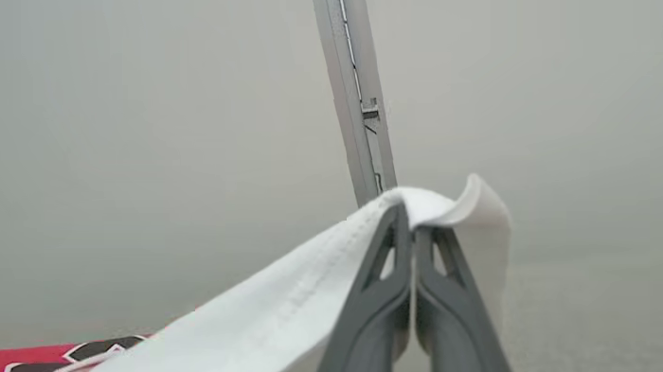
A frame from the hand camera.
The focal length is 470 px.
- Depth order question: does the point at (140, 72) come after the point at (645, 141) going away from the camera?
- Yes.
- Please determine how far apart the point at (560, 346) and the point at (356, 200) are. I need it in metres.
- 0.434 metres.
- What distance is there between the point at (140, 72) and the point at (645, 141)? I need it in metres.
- 0.737 metres.
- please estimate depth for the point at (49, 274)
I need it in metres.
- 0.872 metres.
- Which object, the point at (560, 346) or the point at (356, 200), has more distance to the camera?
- The point at (356, 200).
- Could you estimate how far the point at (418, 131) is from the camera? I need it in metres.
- 0.681 metres.
